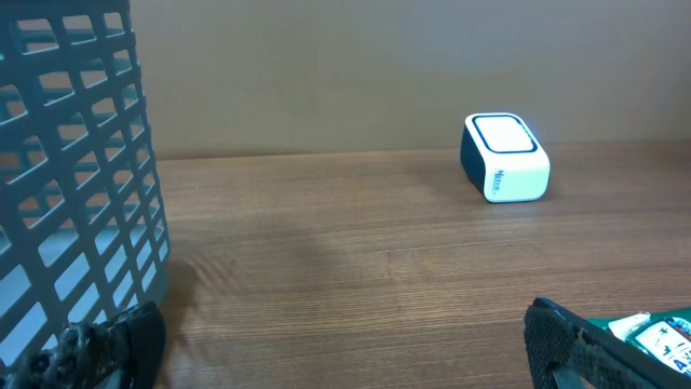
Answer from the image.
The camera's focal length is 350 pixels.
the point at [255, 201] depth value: 48.4 cm
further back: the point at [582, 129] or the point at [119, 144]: The point at [582, 129]
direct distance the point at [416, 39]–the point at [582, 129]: 36.2 cm
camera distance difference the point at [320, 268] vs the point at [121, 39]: 12.3 cm
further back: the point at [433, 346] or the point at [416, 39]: The point at [416, 39]
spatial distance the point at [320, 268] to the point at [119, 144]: 20.9 cm
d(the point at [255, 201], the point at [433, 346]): 30.4 cm
